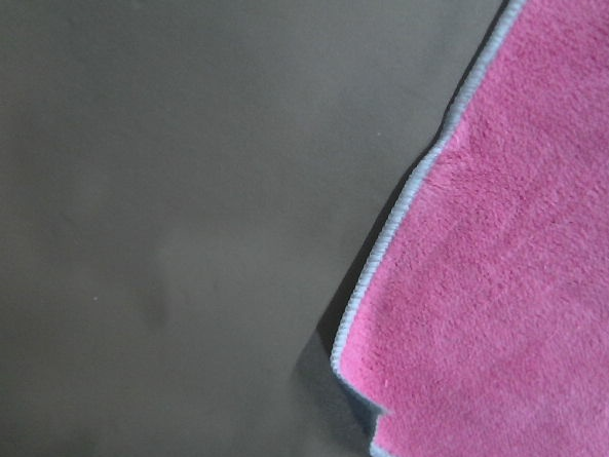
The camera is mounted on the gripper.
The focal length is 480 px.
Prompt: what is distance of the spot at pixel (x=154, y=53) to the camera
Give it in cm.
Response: 20.1 centimetres

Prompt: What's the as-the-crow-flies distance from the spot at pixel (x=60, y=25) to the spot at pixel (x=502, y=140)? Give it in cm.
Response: 19.3 centimetres

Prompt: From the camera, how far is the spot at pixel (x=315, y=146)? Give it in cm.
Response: 20.7 centimetres

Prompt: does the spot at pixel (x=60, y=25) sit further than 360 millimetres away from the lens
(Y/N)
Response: N

